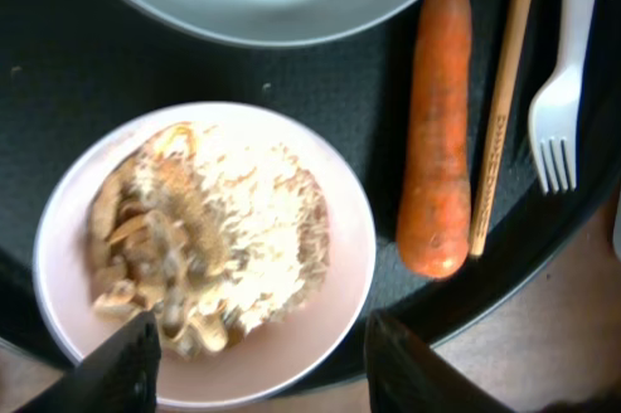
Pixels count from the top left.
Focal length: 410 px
Hand placement for shoving the white fork at (x=557, y=100) away from the gripper: right or left side of it, from the camera's view?
left

Cropping away the upper part of the picture bit by bit, which of the wooden chopstick at (x=514, y=27) or the white fork at (x=557, y=100) is the last to remain?
the white fork

